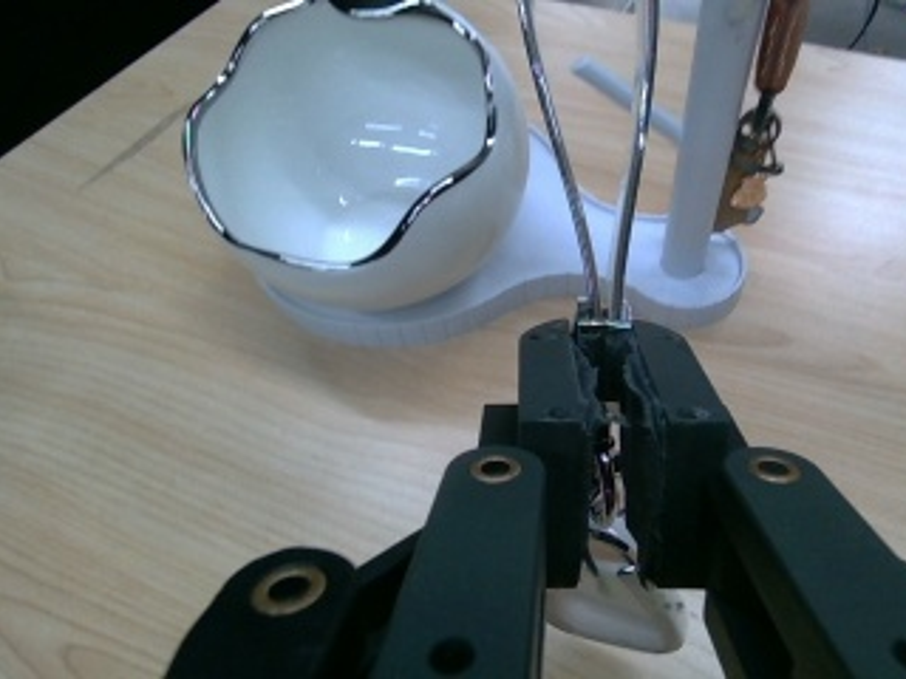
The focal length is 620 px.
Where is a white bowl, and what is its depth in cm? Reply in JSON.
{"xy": [358, 157], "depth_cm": 29.0}
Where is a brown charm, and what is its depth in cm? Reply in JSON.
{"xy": [763, 114], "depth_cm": 22.2}
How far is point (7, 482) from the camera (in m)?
0.250
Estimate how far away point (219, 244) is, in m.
0.324
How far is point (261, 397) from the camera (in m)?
0.268
